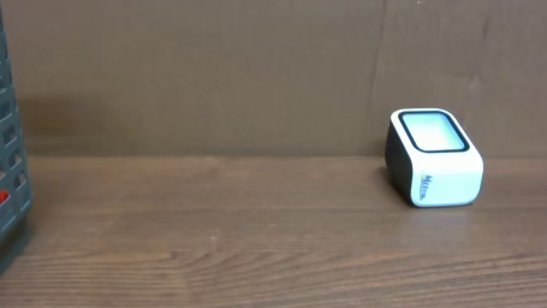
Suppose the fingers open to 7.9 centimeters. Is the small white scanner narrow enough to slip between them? No.
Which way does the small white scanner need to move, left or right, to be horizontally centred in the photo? Left.
